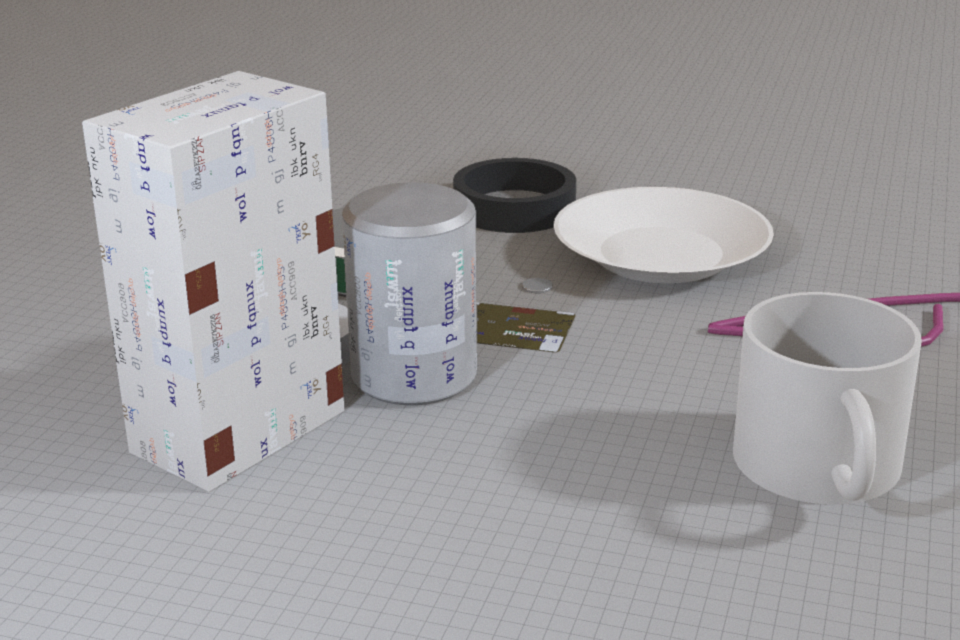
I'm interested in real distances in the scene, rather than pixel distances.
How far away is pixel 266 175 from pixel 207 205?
0.129 ft

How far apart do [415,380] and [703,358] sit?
181 millimetres

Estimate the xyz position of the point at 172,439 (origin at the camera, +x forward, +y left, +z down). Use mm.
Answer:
(723, 159, 62)

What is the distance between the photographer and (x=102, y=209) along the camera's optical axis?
2.254 feet

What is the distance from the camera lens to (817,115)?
125.0 centimetres

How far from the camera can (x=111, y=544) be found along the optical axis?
68.1cm

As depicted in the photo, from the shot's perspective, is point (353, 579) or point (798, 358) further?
point (798, 358)

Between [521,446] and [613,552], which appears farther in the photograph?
[521,446]

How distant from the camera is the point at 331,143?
119.4cm

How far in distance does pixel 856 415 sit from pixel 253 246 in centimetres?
30.3

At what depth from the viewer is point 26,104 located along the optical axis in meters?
1.30

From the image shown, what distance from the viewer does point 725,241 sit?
3.234ft

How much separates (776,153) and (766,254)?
0.21 metres

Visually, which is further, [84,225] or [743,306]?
[84,225]

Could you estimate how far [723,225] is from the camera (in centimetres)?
100.0

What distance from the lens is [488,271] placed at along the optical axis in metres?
0.96

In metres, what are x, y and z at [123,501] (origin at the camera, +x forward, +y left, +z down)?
(0.714, 0.182, 0.092)
